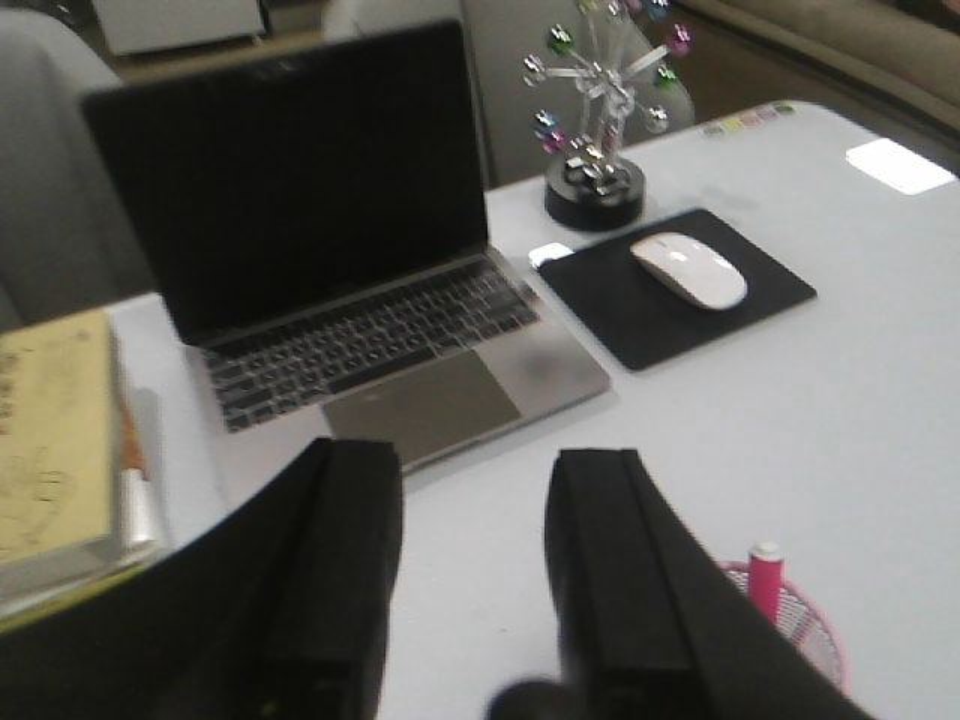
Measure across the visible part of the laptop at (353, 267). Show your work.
Actual span: about 32.5 cm
Edges: (273, 56), (428, 461)
Apparent span = sqrt((428 - 273)^2 + (461 - 56)^2) = 434 px
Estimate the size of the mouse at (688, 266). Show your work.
Actual span: about 11.0 cm
Edges: (646, 237), (738, 302)
Apparent span = sqrt((738 - 646)^2 + (302 - 237)^2) = 113 px
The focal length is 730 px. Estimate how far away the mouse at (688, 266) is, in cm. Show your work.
Distance = focal length * actual span / apparent span = 730 * 11.0 / 113 = 71.1 cm
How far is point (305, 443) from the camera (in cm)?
55.0
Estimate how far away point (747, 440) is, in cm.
55.4
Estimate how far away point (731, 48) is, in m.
1.473
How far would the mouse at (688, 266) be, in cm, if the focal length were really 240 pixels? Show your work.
Distance = focal length * actual span / apparent span = 240 * 11.0 / 113 = 23.4 cm
